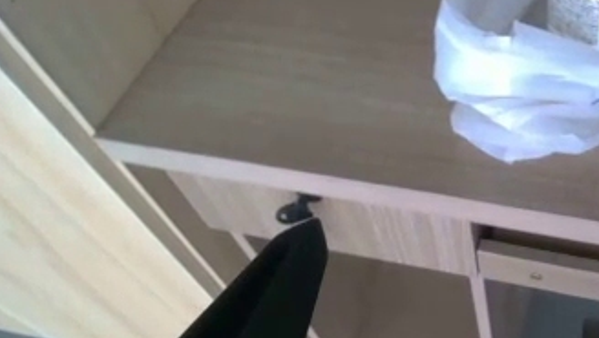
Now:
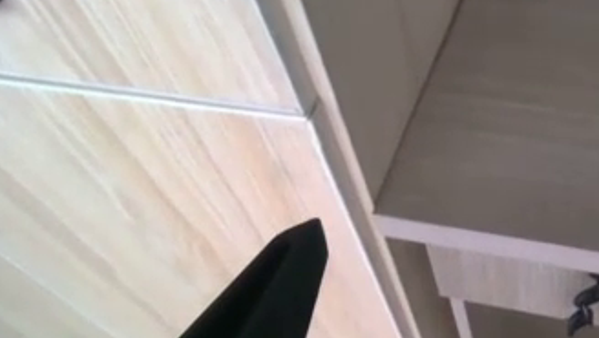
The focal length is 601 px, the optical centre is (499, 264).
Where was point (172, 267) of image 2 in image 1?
out of view
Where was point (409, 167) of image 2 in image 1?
[138, 98]
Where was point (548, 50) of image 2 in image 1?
[295, 0]
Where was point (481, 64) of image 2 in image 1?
[230, 13]
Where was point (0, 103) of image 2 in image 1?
out of view
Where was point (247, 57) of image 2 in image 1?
out of view
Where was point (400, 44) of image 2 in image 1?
out of view
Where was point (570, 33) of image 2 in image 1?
out of view
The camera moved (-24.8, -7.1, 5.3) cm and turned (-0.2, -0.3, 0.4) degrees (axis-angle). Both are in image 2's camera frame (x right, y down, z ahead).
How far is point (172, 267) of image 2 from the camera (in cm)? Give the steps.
Same point in image 1: out of view, so can't triangulate
Estimated depth ≈ 58.3 cm
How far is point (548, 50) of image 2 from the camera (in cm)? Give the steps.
Same point in image 1: (295, 0)
Lens distortion: small
Corrected for the turn = (295, 0) rotated by (0.2, 0.3, -0.4) degrees = (296, -1)
Shift in x = 296 − 548 = -252 px
Pixels from centre = 296 − 499 = -203 px
Depth = (focal length × move right − pixels from centre × move ahead) / shift = (601 × (-24.8) − (-203) × 5.3) / (-252) = (-14904.8 − (-1075.9)) / (-252) = -13828.9 / (-252) = 54.9 cm
